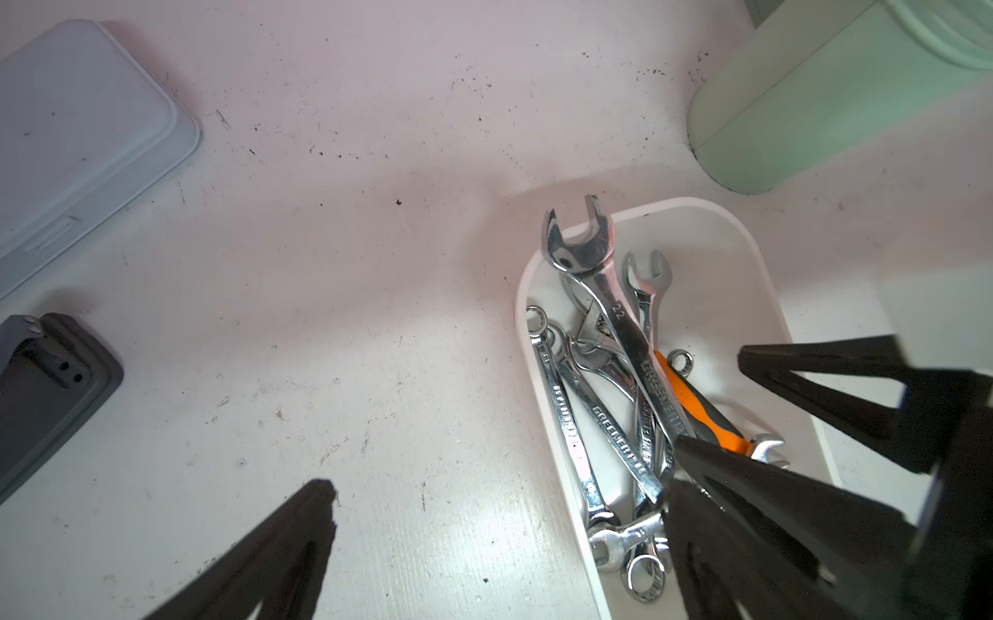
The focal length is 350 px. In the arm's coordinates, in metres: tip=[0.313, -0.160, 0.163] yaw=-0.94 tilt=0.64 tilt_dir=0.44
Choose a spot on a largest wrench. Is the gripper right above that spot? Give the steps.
Largest wrench: pixel (584, 259)
Where the gripper would land: (465, 417)
Offset right in the picture ≈ 0.068 m
Offset up in the picture ≈ 0.093 m
Picture right, in the arm's axes = (cos(yaw), sin(yaw)) = (cos(-0.94), sin(-0.94)) = (0.590, -0.808)
Picture up, in the arm's axes = (-sin(yaw), cos(yaw)) = (0.808, 0.590)
Move = offset right × picture right + offset up × picture up = 0.068 × (0.590, -0.808) + 0.093 × (0.808, 0.590) = (0.115, 0.000) m
Target = tip + move = (0.313, -0.160) + (0.115, 0.000) = (0.428, -0.160) m
Length of the move = √(0.115² + 0.000²) = 0.115 m
Lined up (within 0.02 m)? 0.115 ≥ 0.02, so no
